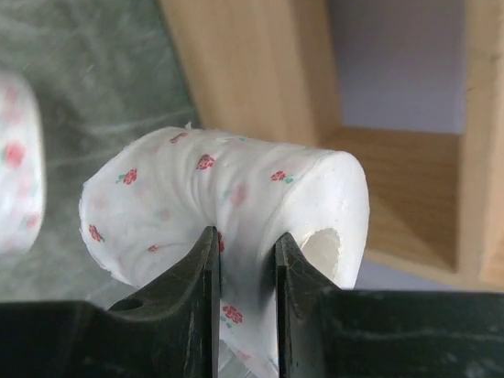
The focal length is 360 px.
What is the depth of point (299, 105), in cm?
39.3
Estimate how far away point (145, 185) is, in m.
0.177
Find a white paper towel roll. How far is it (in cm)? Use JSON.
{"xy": [5, 141], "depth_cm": 17.8}
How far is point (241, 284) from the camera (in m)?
0.150
